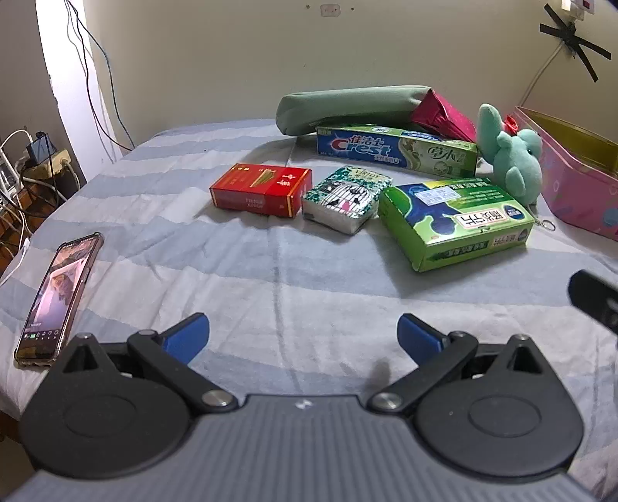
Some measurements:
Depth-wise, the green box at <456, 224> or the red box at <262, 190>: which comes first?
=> the green box
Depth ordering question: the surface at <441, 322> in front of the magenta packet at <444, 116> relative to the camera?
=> yep
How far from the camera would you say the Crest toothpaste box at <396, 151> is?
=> 307 millimetres
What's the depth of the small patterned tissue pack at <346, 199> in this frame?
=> 234 millimetres
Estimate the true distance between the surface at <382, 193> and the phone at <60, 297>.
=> 310 millimetres
